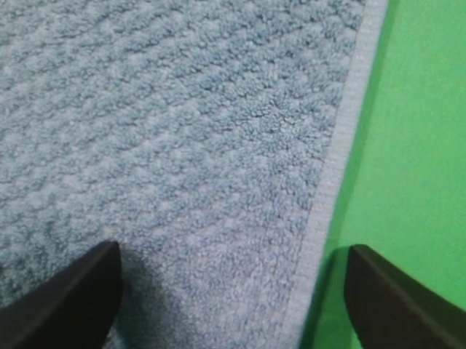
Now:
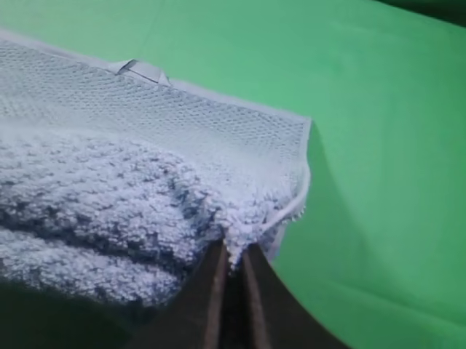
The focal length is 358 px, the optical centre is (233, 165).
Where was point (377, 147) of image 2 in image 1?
out of view
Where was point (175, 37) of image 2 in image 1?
out of view
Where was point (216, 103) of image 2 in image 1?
out of view
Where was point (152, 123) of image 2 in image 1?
out of view
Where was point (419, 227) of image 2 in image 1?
out of view
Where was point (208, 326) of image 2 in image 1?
on the gripper
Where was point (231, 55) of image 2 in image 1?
out of view
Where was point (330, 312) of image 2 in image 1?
out of view
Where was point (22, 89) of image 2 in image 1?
out of view
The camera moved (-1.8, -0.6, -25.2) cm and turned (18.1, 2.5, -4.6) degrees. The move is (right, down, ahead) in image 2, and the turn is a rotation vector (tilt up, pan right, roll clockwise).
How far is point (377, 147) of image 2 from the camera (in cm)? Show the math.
Match in image 1: out of view, so can't triangulate
Depth by eye ≈ 40.1 cm
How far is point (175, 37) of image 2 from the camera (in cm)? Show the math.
Match in image 1: out of view, so can't triangulate
Depth by eye ≈ 44.2 cm
